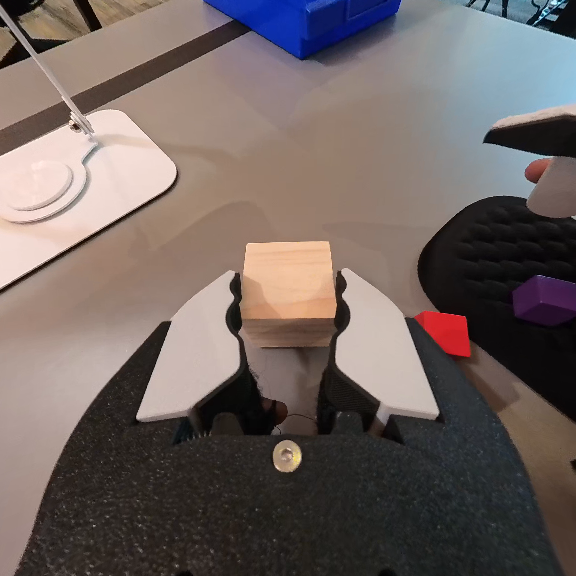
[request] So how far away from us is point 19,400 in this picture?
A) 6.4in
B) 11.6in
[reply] A
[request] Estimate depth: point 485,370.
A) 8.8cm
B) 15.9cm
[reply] B
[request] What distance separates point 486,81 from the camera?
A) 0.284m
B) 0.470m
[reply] A
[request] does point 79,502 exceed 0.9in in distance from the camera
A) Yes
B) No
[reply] A
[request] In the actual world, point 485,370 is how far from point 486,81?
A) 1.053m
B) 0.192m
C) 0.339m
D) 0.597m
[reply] C
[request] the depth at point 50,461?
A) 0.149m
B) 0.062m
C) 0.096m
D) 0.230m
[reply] A
